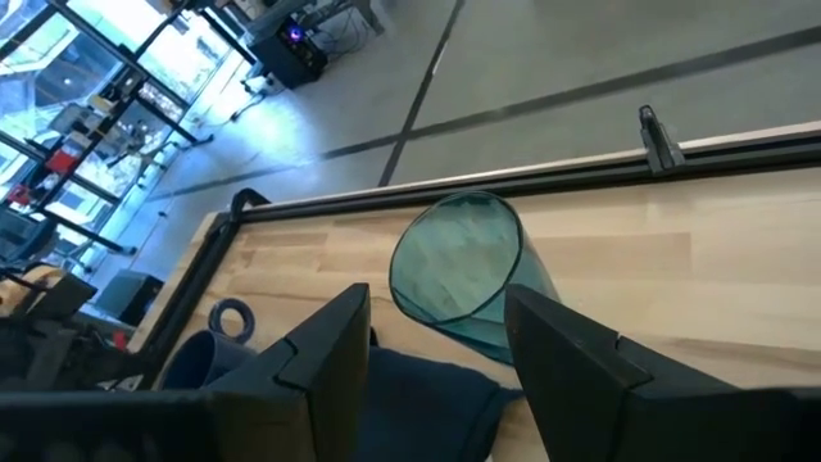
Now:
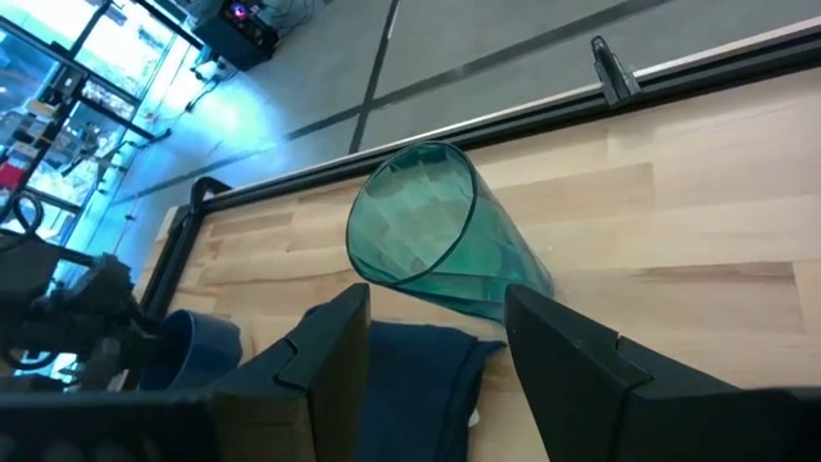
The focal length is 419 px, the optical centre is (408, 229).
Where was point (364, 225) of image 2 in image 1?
[405, 258]
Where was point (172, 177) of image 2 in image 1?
[208, 181]
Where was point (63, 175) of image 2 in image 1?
[108, 166]
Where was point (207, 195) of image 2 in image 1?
[246, 206]
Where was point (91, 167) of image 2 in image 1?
[134, 162]
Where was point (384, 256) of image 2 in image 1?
[419, 290]
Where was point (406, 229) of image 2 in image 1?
[445, 269]
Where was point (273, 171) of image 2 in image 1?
[308, 188]
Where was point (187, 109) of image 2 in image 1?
[232, 118]
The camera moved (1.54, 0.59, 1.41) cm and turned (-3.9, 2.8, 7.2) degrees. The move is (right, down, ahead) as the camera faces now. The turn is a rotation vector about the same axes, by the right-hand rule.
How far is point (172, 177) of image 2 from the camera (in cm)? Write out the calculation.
In image 1: (208, 181)
Lens distortion: small
With the camera's turn undone = (208, 181) rotated by (3.9, -2.8, -7.2) degrees = (174, 178)
Shift in x = 174 - 172 = 2 px, too small to triangulate
Depth by eye ≈ 346.7 cm
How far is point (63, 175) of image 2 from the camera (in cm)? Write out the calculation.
In image 1: (108, 166)
Lens distortion: small
With the camera's turn undone = (108, 166) rotated by (3.9, -2.8, -7.2) degrees = (65, 175)
Shift in x = 65 - 63 = 2 px, too small to triangulate
Depth by eye ≈ 368.9 cm
